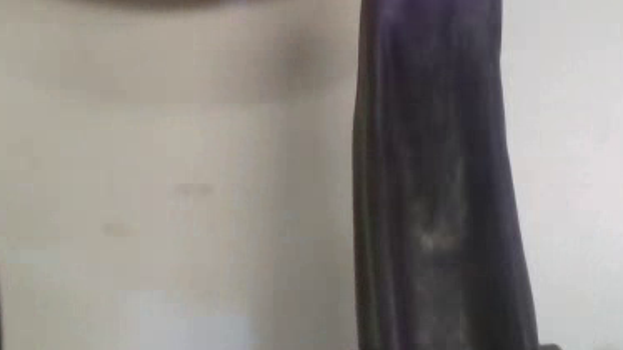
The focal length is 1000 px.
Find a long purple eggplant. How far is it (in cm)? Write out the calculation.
Pixel: (445, 295)
Edges: (358, 210), (513, 193)
Size in the image = √((513 - 358)² + (210 - 193)²) = 156 px
Real size ≈ 2.9 cm
Distance = focal length × real size / size in the image = 1000 × 2.9 / 156 = 18.6 cm
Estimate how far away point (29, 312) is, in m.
0.289
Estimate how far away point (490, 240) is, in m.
0.181
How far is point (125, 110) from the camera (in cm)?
30.1
